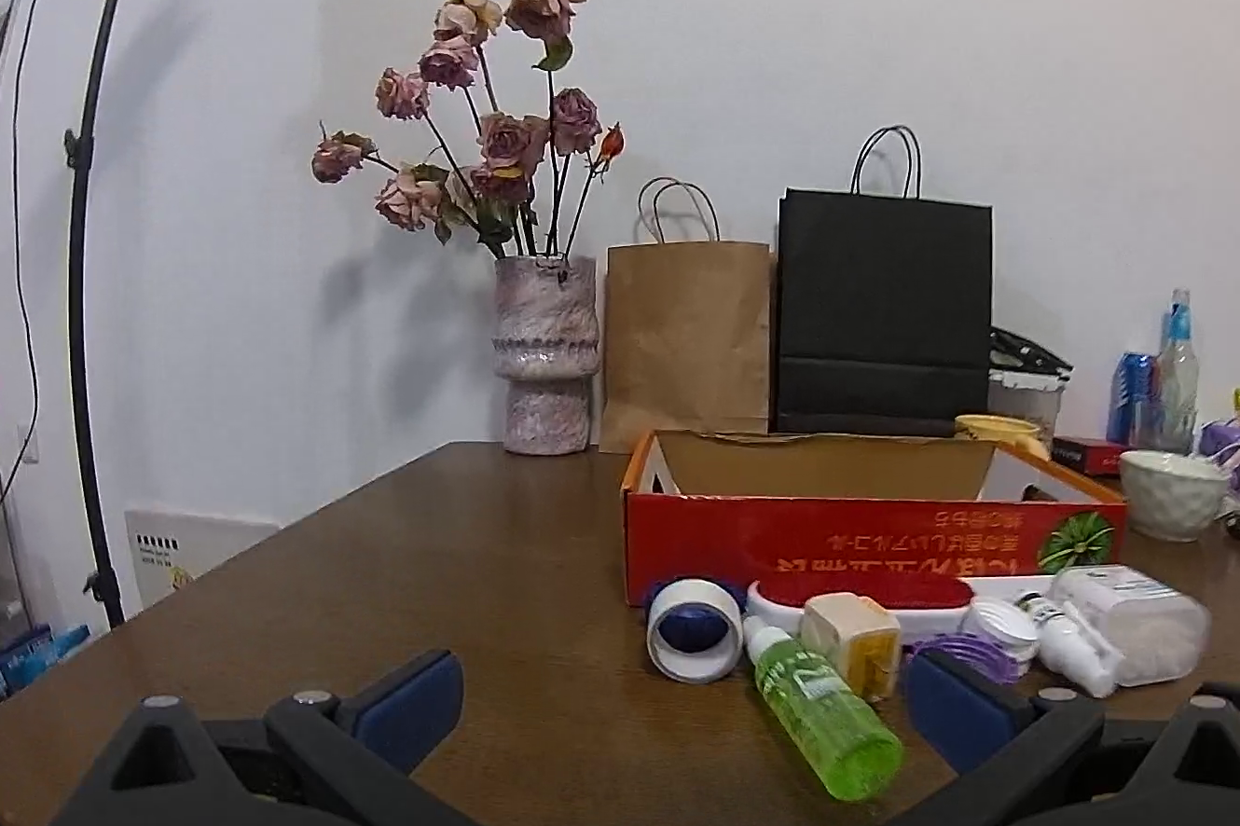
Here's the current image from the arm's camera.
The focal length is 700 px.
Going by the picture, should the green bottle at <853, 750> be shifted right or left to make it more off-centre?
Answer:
right
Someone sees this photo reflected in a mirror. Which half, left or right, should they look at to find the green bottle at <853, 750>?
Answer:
left
